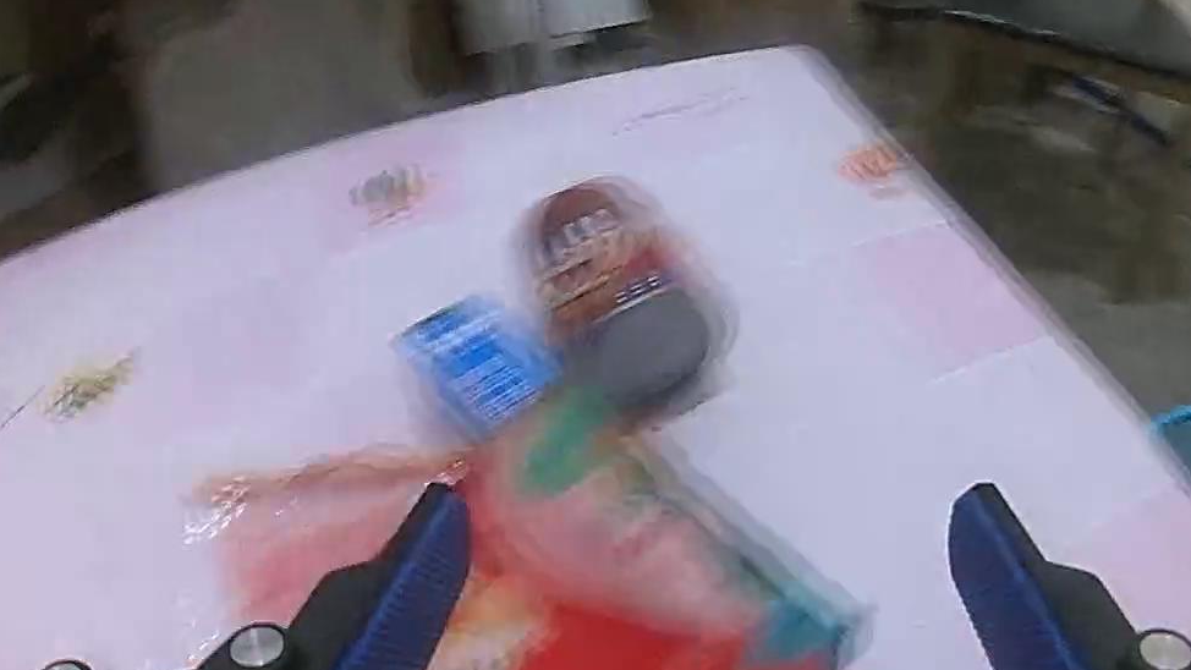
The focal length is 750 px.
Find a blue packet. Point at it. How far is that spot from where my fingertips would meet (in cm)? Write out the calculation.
Where the fingertips would meet: at (699, 499), depth ~ 13.1 cm
Blue packet: at (476, 360), depth ~ 28.6 cm
Forward = object depth - fingertip depth = 28.6 - 13.1 = 15.5 cm
Right of the fingertips ~ -8.8 cm
Down from the fingertips ~ -1.3 cm
Distance = sqrt(forward**2 + right**2 + down**2) = sqrt(15.5**2 + (-8.8)**2 + (-1.3)**2) = 17.9 cm
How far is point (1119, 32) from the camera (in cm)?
84.2
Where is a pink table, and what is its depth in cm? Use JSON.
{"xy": [213, 367], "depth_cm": 33.9}
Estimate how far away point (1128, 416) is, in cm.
32.0
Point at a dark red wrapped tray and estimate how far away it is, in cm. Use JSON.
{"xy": [609, 294], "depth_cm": 29.6}
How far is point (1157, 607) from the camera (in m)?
0.247
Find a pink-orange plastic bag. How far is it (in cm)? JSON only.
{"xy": [311, 500], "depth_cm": 28.6}
